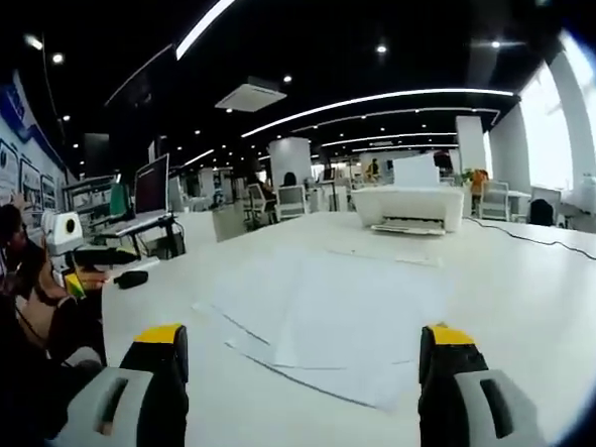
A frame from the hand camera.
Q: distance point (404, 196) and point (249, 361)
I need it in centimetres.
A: 69.7 centimetres.
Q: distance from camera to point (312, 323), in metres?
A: 0.284 metres.
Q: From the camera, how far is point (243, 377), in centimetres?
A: 18.7 centimetres.
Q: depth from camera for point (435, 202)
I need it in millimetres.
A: 620 millimetres.
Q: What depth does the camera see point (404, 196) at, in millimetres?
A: 684 millimetres.
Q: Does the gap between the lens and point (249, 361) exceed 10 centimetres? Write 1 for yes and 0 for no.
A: 1
